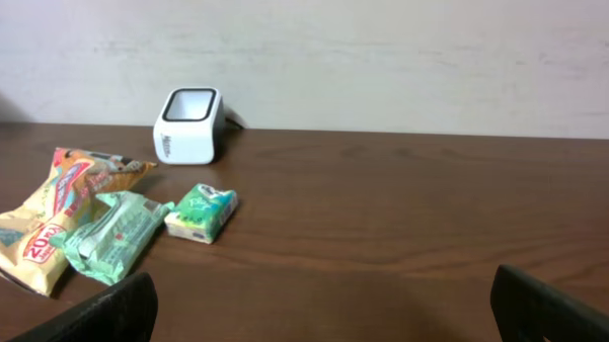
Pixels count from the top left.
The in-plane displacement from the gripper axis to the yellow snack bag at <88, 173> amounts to 257 mm left and 72 mm down.
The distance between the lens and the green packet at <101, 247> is 300 mm.
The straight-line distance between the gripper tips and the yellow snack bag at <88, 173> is 373 mm.
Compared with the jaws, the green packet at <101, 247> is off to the left.
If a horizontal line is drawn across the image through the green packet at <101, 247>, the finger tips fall below it.
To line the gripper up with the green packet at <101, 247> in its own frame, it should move 200 mm left and 109 mm down.
